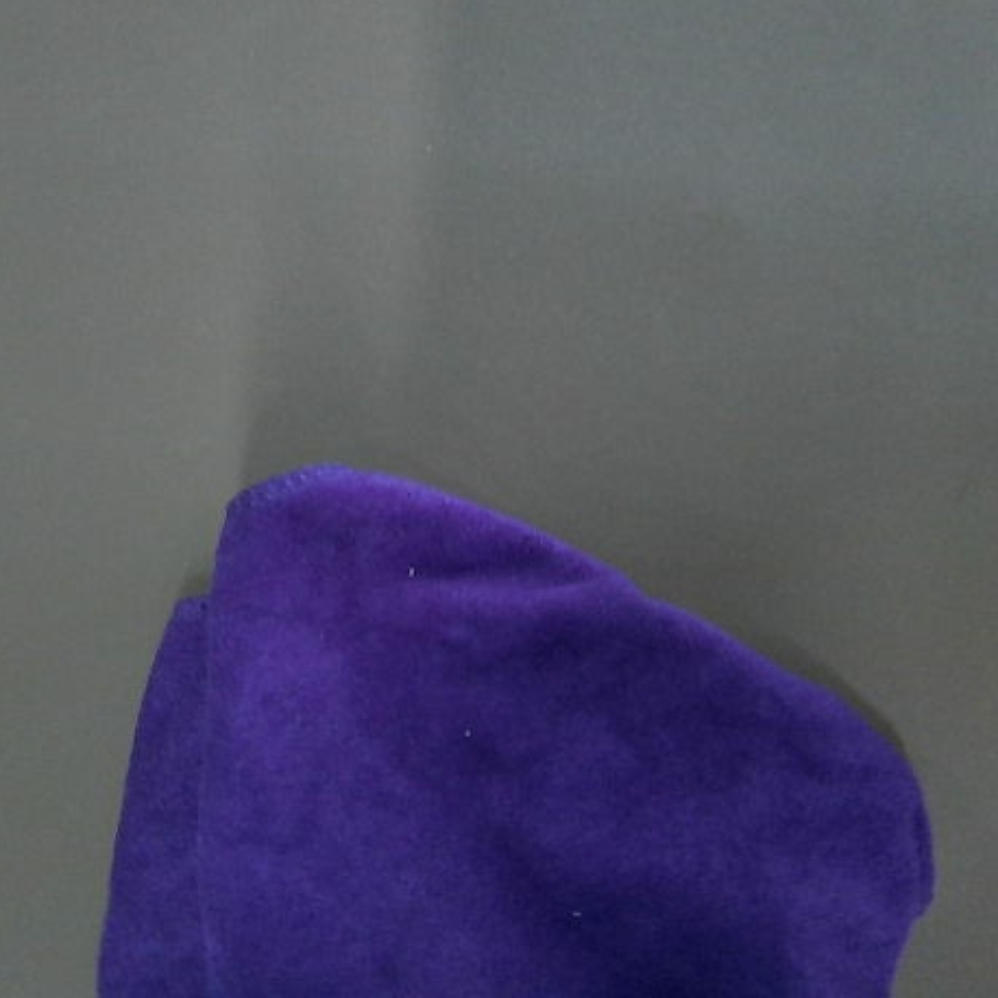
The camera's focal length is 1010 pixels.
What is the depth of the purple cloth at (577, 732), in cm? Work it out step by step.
True size ≈ 18.6 cm
Edge pixels: (138, 732), (874, 732)
Apparent size = 874 − 138 = 736 px
Distance from the camera = focal length × true size ÷ apparent size = 1010 × 18.6 ÷ 736 = 25.5 cm
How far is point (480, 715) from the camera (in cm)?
25.3
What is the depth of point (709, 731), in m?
0.242
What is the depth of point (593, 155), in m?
0.255
